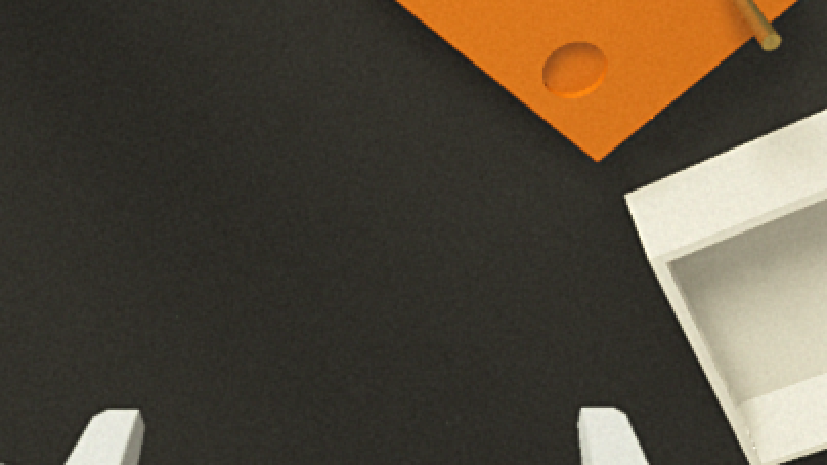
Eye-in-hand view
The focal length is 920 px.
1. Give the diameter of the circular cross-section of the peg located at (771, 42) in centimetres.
Around 0.5 cm
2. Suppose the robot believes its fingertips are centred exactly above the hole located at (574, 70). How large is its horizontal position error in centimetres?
Around 9.5 cm
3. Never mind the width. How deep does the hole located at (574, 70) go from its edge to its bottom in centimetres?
Around 0.3 cm
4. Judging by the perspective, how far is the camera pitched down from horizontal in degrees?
Around 48 deg
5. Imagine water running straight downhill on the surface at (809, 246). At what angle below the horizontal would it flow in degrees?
Around 0 deg
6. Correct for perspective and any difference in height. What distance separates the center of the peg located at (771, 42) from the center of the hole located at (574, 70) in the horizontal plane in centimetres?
Around 5.7 cm
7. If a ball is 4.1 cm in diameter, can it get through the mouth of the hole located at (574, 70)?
No
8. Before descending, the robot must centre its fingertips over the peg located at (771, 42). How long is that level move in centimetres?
Around 12.2 cm
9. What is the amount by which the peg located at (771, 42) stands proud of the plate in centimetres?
Around 4.6 cm
